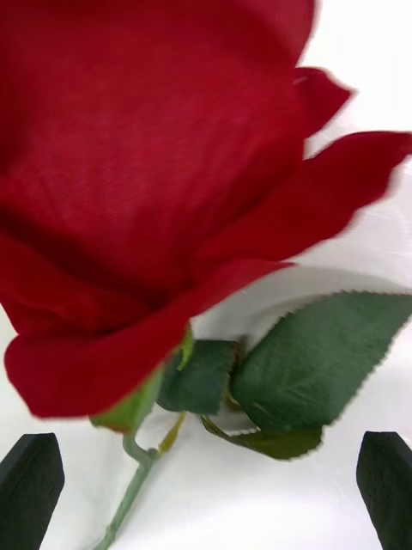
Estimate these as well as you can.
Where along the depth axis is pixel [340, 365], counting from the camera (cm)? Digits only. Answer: 10.2
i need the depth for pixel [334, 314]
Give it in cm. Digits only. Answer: 10.1
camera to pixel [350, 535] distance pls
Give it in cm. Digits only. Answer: 16.8
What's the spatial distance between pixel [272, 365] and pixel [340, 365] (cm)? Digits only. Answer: 2.0
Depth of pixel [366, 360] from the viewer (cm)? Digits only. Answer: 10.4
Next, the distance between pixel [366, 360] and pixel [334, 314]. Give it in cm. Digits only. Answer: 1.9
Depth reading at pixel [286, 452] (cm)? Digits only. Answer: 10.6
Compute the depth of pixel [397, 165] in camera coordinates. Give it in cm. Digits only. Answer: 9.4
